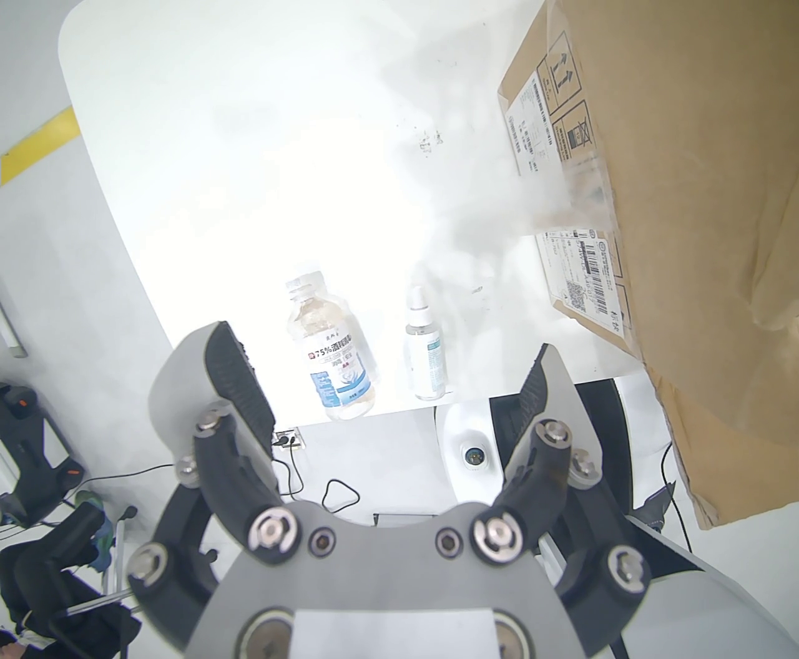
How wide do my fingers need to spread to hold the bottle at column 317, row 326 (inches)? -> 2.3
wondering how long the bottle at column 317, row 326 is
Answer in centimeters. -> 17.4
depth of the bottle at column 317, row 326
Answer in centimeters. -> 33.2
